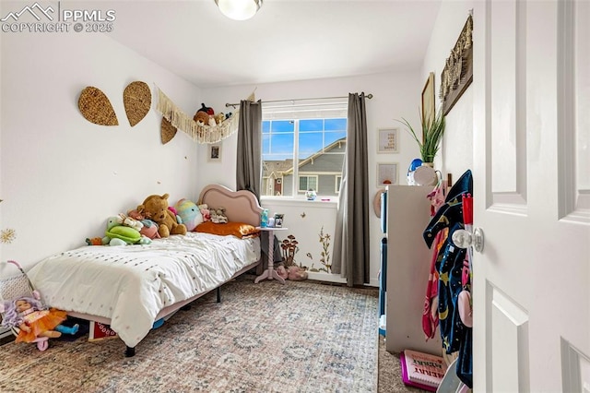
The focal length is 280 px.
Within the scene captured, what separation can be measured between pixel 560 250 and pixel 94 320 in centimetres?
247

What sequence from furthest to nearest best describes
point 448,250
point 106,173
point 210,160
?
1. point 210,160
2. point 106,173
3. point 448,250

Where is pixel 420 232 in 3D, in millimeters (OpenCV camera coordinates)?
(846, 239, 1867)

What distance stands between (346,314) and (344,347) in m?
0.58

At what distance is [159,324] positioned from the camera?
206 centimetres

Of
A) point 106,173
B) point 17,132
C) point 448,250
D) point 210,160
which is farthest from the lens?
point 210,160

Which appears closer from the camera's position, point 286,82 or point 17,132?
point 17,132

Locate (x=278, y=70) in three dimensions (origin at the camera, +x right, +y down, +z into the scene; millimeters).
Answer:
(-193, -1509, 3330)

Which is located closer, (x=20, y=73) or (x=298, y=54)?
(x=20, y=73)

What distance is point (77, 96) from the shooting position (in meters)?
2.46

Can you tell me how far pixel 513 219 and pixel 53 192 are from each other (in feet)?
9.84

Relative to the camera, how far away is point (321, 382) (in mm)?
1618

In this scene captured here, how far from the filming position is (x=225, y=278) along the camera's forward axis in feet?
8.87

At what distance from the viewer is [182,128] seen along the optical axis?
11.8 ft

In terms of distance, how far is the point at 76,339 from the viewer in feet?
6.71

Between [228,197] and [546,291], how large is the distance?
11.6ft

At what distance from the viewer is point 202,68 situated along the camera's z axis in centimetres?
336

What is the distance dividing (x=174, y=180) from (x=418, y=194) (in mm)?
2979

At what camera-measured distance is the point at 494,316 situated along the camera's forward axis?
2.22 feet

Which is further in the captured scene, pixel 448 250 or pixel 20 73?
pixel 20 73

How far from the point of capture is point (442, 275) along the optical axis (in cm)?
128

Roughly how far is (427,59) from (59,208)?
143 inches

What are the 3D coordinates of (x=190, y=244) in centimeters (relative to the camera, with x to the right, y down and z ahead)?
(-102, 46, 272)
